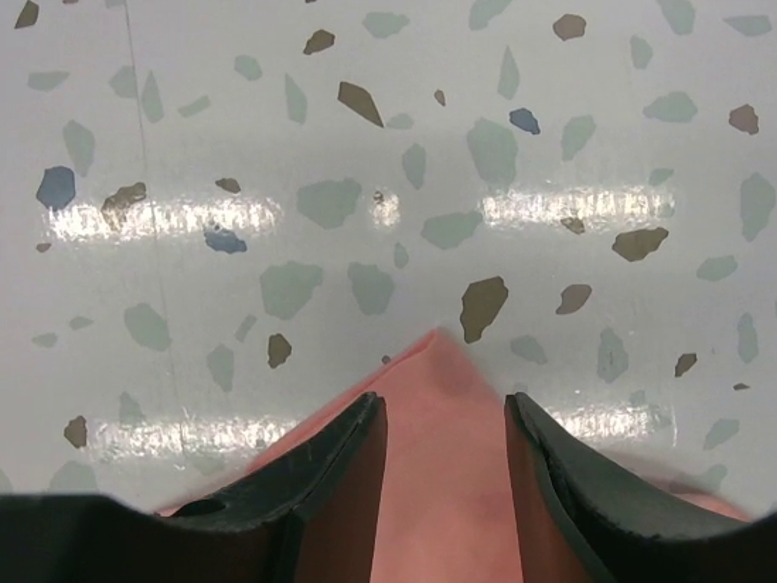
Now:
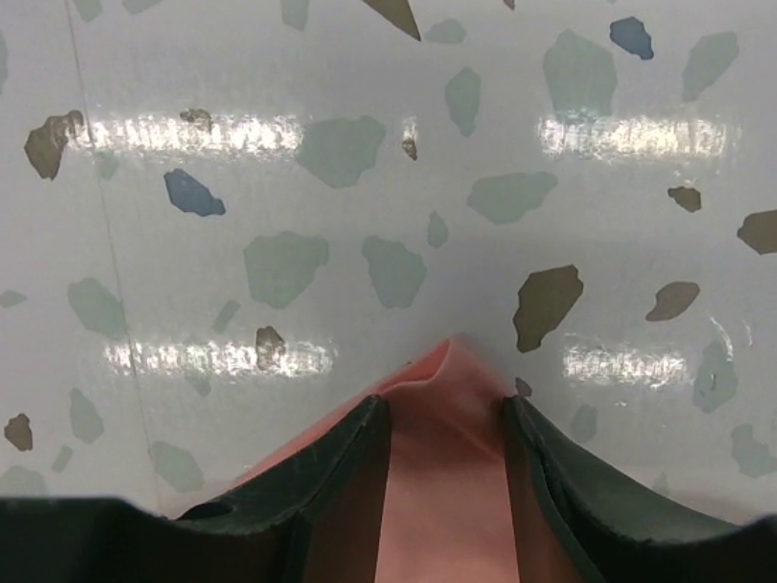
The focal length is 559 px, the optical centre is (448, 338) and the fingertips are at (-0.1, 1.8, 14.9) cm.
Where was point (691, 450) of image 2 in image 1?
[602, 413]
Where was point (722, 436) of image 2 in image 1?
[623, 400]
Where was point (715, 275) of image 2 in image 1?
[601, 278]
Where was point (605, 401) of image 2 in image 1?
[533, 378]
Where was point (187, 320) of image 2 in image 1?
[216, 332]
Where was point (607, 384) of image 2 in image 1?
[533, 364]
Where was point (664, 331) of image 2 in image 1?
[570, 322]
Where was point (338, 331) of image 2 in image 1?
[332, 335]
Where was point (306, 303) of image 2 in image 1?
[307, 314]
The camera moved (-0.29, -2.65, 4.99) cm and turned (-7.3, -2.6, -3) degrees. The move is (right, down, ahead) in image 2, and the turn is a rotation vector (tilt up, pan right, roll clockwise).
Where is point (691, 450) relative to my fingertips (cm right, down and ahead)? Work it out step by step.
Same point in image 1: (602, 413)
Lens distortion: small
Without the rotation = (602, 413) rotated by (7.3, 2.6, 3) degrees = (626, 351)
Disparity in y = 351 - 450 = -99 px
Pixels from centre = 351 - 338 = 13 px
Depth = (focal length · move down - pixels from centre · move ahead) / disparity = (559 · (-2.65) - 13 · 4.99) / (-99) = (-1481.35 - 64.87) / (-99) = -1546.22 / (-99) = 15.6 cm
Right of the camera = (x - centre x) · depth / focal length = (691 - 448) · 15.6 / 559 = 6.8 cm
Down from the camera = (y - centre y) · depth / focal length = (450 - 338) · 15.6 / 559 = 3.1 cm
Offset = (right, down, depth) - fingertips = (6.8, 3.1, 15.6) - (-0.1, 1.8, 14.9) = (6.9, 1.3, 0.7) cm
Between the fingers? no
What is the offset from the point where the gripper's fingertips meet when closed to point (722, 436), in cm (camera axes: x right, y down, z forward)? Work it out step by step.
Same point in image 1: (623, 400)
Lens distortion: small
Without the rotation = (623, 400) rotated by (7.3, 2.6, 3) degrees = (648, 339)
Disparity in y = 339 - 436 = -97 px
Pixels from centre = 339 - 338 = 1 px
Depth = (focal length · move down - pixels from centre · move ahead) / disparity = (559 · (-2.65) - 1 · 4.99) / (-97) = (-1481.35 - 4.99) / (-97) = -1486.34 / (-97) = 15.3 cm
Right of the camera = (x - centre x) · depth / focal length = (722 - 448) · 15.3 / 559 = 7.5 cm
Down from the camera = (y - centre y) · depth / focal length = (436 - 338) · 15.3 / 559 = 2.7 cm
Offset = (right, down, depth) - fingertips = (7.5, 2.7, 15.3) - (-0.1, 1.8, 14.9) = (7.6, 0.9, 0.4) cm
Between the fingers? no
